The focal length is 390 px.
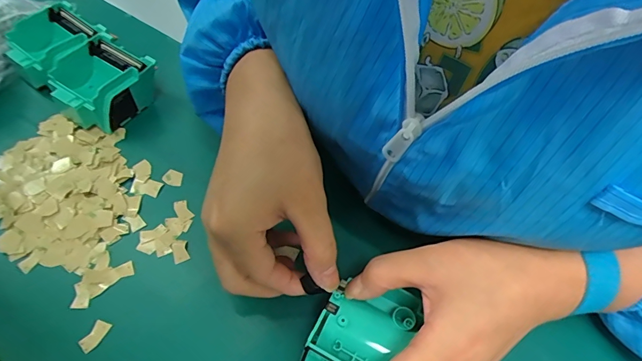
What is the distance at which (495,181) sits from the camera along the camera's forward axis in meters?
0.199

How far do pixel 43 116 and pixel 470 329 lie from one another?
1.326 ft

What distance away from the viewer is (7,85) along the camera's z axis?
0.365 metres

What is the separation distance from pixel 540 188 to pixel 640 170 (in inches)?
1.51

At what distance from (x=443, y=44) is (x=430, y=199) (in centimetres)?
8.5

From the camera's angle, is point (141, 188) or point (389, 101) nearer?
point (389, 101)

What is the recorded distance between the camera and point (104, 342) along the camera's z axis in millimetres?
263

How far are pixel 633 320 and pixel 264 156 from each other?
0.266m

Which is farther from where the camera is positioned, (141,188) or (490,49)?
(141,188)

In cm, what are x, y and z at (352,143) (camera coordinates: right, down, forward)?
(1.9, -2.2, 22.9)

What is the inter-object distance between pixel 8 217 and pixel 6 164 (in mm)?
55

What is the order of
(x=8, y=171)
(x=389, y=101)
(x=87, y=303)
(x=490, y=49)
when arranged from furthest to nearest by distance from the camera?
(x=8, y=171), (x=87, y=303), (x=389, y=101), (x=490, y=49)

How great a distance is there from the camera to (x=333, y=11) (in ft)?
0.644

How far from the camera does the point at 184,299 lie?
285 millimetres

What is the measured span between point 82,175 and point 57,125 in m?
0.069

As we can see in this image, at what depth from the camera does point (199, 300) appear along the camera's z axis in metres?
0.285

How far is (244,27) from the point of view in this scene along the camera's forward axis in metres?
0.258

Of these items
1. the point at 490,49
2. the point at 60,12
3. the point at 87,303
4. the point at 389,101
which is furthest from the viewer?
the point at 60,12

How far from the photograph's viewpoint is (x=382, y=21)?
18.8 centimetres

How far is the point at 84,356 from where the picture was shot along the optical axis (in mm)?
256

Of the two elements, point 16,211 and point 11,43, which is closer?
point 16,211

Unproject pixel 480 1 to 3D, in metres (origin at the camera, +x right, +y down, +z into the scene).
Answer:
(0.071, -0.080, 0.173)

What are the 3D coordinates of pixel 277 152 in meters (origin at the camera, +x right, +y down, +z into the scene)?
(-0.025, -0.016, 0.222)
